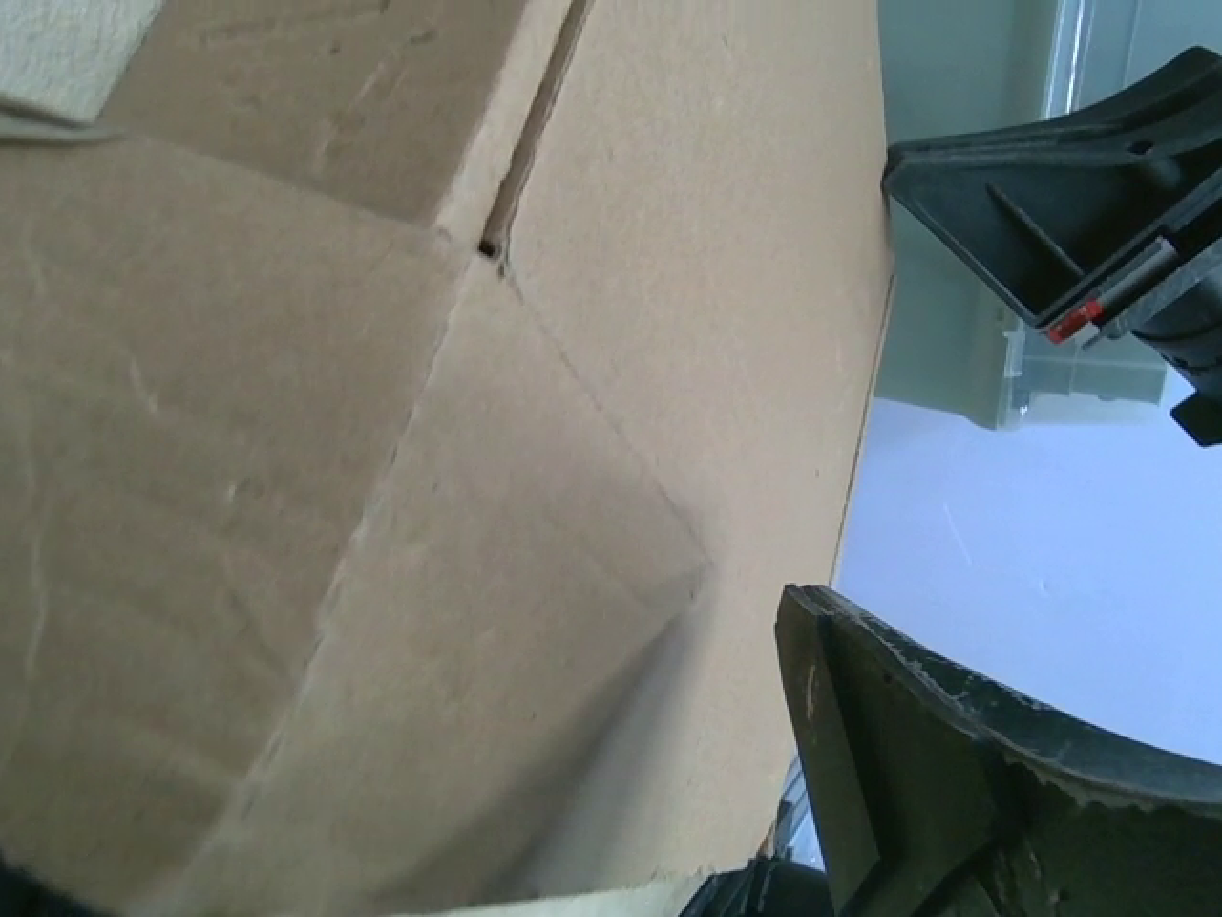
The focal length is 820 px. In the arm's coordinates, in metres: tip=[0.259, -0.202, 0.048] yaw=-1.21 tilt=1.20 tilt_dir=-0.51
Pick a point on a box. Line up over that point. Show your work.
Box: at (325, 396)
Where the gripper would land: (560, 600)
Offset right in the picture ≈ -0.067 m
Offset up in the picture ≈ 0.043 m
Picture right, in the arm's axes = (cos(yaw), sin(yaw)) = (cos(-1.21), sin(-1.21)) = (0.353, -0.936)
Picture up, in the arm's axes = (-sin(yaw), cos(yaw)) = (0.936, 0.353)
Move = offset right · picture right + offset up · picture up = -0.067 · (0.353, -0.936) + 0.043 · (0.936, 0.353) = (0.017, 0.078) m
New position = tip + move = (0.259, -0.202) + (0.017, 0.078) = (0.276, -0.124) m
Length of the move = √(0.017² + 0.078²) = 0.080 m
Lined up before moving (within 0.02 m)? 0.080 ≥ 0.02, so no
